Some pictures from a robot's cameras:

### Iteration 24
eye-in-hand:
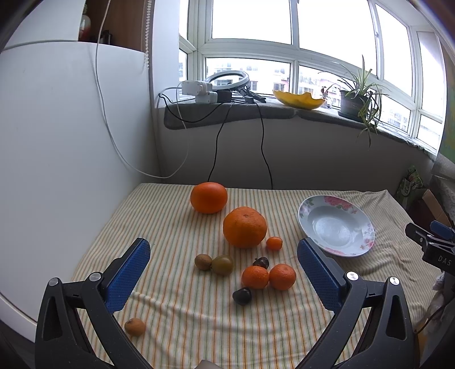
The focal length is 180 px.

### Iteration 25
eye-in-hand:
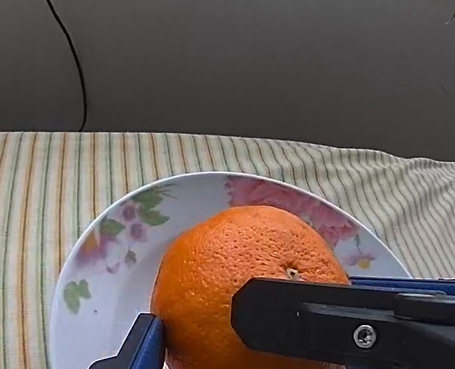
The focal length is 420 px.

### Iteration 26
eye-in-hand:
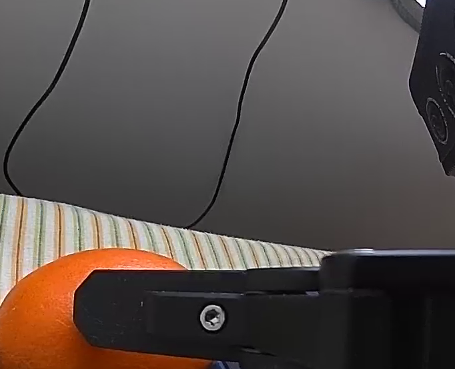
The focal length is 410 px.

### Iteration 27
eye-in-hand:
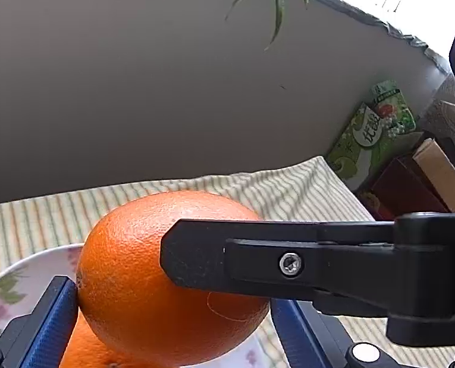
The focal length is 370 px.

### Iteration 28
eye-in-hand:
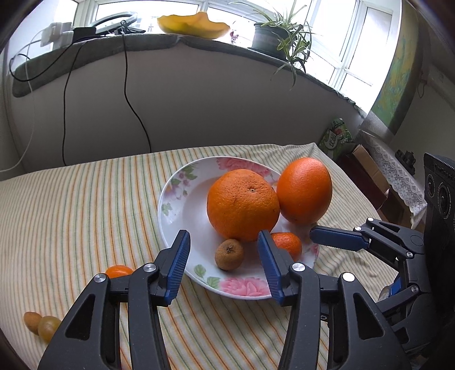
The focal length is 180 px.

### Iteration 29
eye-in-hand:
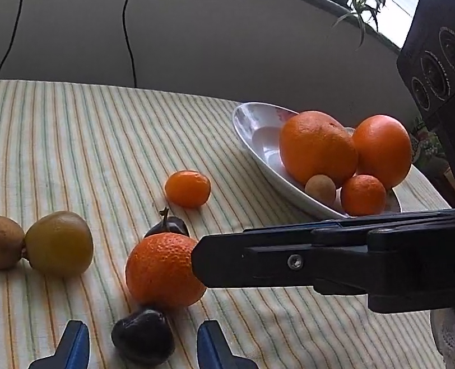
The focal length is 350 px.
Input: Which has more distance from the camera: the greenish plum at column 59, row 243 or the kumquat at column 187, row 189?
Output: The kumquat is the more distant one.
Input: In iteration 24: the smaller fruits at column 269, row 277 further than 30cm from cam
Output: no
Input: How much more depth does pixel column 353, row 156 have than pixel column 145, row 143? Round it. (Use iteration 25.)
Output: By about 5cm.
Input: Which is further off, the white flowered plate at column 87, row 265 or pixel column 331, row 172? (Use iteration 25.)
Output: Pixel column 331, row 172 is further away.
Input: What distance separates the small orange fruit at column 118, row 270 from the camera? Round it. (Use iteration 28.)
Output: Its depth is about 11cm.
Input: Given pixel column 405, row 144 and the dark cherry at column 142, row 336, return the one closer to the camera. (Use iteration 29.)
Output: It's the dark cherry at column 142, row 336.
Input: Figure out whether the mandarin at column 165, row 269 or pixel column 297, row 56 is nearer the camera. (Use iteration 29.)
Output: The closer one is the mandarin at column 165, row 269.
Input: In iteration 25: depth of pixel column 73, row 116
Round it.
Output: It's roughly 44cm from the lens.
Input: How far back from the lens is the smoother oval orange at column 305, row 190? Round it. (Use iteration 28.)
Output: Estimated at 15cm.
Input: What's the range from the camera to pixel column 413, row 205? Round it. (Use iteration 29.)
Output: 43cm or so.
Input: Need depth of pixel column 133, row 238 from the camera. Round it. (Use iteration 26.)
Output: Depth: 20cm.
